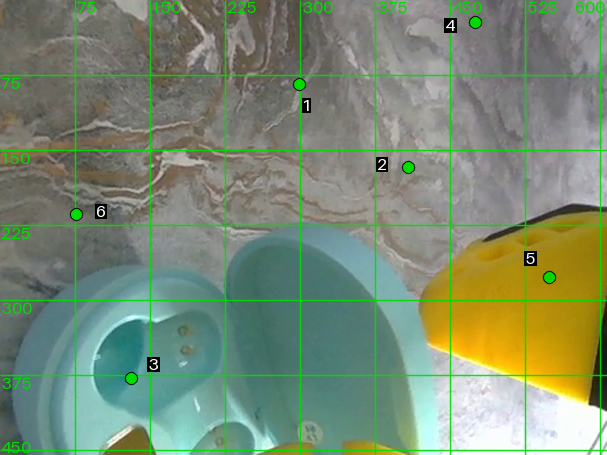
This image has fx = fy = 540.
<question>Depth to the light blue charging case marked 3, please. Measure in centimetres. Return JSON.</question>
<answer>{"result_cm": 8.7}</answer>
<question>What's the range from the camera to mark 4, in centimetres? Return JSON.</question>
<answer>{"result_cm": 21.7}</answer>
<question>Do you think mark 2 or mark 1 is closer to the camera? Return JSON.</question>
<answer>{"result": "mark 1"}</answer>
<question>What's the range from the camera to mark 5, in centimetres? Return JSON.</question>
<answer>{"result_cm": 14.5}</answer>
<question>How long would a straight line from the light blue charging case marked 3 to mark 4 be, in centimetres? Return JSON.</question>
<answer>{"result_cm": 19.2}</answer>
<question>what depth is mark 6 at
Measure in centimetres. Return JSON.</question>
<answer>{"result_cm": 9.5}</answer>
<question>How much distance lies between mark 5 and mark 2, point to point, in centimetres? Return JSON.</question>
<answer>{"result_cm": 6.0}</answer>
